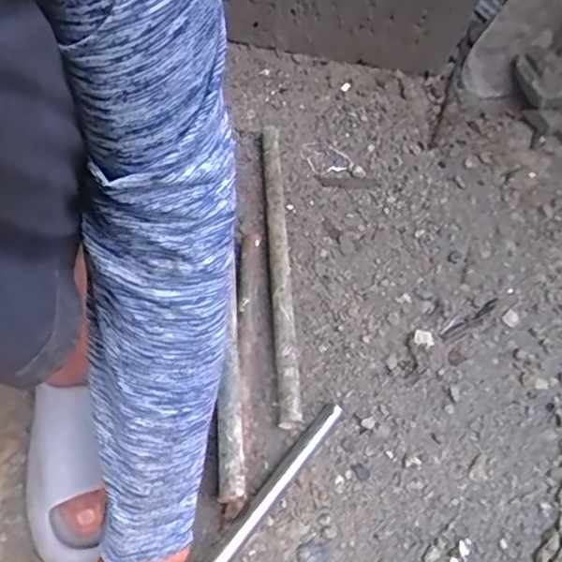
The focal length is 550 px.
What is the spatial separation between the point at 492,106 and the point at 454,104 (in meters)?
0.06

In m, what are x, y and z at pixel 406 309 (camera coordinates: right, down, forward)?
(0.142, 0.032, 0.628)

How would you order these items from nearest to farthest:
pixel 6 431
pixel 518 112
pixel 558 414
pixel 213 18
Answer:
pixel 213 18
pixel 6 431
pixel 558 414
pixel 518 112

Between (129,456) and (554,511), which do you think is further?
(554,511)

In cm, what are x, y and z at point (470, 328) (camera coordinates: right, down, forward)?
(21.2, 5.3, 61.8)

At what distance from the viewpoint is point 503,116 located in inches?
31.67

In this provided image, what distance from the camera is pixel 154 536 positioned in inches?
13.94

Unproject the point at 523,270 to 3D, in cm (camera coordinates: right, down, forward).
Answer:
(29.1, -1.3, 66.5)

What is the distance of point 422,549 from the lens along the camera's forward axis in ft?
1.62

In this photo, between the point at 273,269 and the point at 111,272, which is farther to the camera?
the point at 273,269

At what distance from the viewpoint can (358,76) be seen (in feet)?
2.63

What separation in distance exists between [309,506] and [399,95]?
1.853 ft

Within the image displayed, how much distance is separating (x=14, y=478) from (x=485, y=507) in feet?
1.40

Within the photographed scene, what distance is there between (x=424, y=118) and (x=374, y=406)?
0.42 metres

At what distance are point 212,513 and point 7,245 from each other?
35.9 centimetres

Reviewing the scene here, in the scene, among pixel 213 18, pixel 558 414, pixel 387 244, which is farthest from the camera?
pixel 387 244

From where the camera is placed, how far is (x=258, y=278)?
2.054 ft

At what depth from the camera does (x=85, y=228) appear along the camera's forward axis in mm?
322

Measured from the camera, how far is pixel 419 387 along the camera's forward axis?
0.58 m

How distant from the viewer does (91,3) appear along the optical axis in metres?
0.21

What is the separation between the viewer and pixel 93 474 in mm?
447

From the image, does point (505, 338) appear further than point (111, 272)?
Yes
